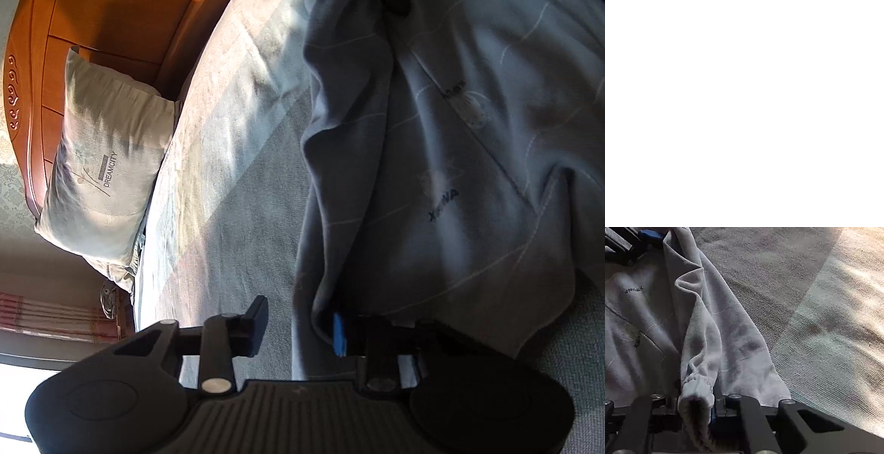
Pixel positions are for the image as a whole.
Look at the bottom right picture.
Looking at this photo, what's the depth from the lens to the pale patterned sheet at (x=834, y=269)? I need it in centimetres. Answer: 24.0 cm.
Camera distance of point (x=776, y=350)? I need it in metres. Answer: 0.192 m.
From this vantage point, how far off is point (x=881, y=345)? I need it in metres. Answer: 0.201 m.
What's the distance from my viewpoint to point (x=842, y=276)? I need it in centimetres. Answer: 23.7 cm.
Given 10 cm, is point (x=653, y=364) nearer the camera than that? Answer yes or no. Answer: No.
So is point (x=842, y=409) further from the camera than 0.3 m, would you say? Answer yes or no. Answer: No.
